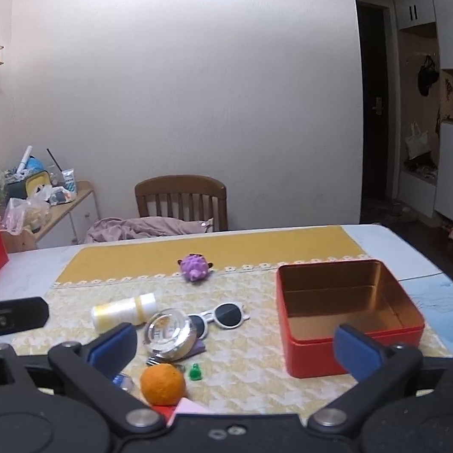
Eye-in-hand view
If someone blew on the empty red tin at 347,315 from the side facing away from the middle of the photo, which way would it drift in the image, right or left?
left

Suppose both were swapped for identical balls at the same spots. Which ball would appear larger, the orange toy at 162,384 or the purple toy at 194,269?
the orange toy

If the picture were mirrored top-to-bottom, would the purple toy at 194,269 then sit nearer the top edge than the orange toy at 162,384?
no

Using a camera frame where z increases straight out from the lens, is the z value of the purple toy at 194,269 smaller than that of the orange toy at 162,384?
no

